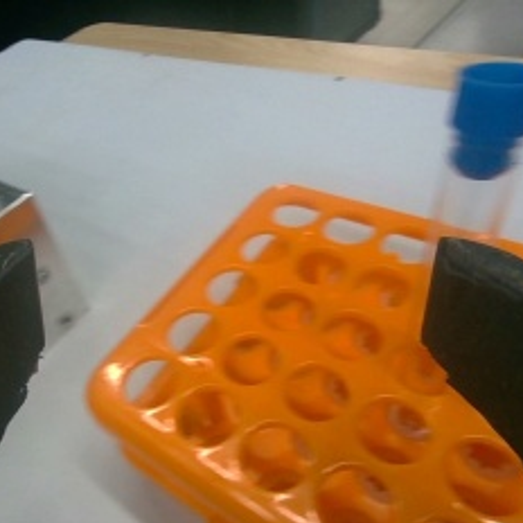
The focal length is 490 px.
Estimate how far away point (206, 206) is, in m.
0.29
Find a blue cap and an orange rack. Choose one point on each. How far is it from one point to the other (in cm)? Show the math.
Blue cap: pixel (501, 89), depth ≈ 9.1 cm
Orange rack: pixel (273, 400), depth ≈ 14.0 cm
Offset across the image ≈ 7.9 cm
Depth offset = 14.0 − 9.1 = 4.9 cm
Total distance = √(offset across the image² + depth offset²) = √(7.9² + 4.9²) = 9.3 cm
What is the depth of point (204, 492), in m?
0.13
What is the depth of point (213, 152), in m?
0.33
